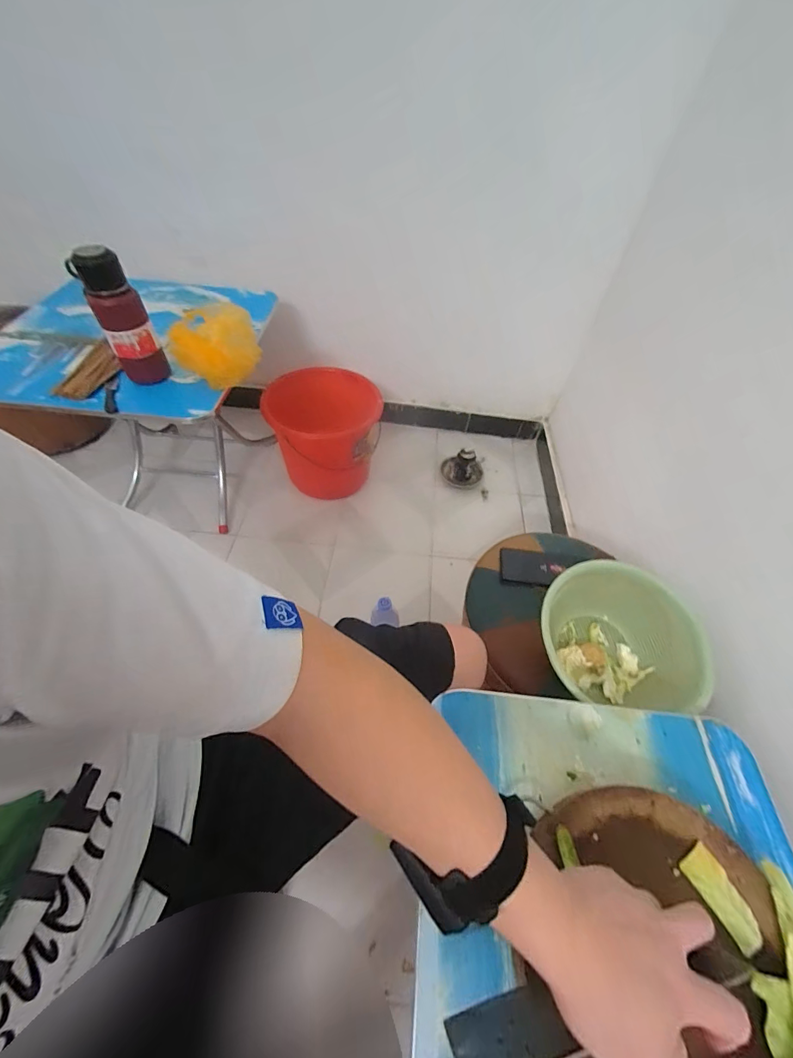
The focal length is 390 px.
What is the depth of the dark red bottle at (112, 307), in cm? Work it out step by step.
Edge pixels: (83, 246), (158, 383)
Real size ≈ 30.3 cm
Apparent size = √((158 - 83)² + (383 - 246)²) = 156 px
Distance from the camera = focal length · real size / apparent size = 390 · 30.3 / 156 = 75.8 cm
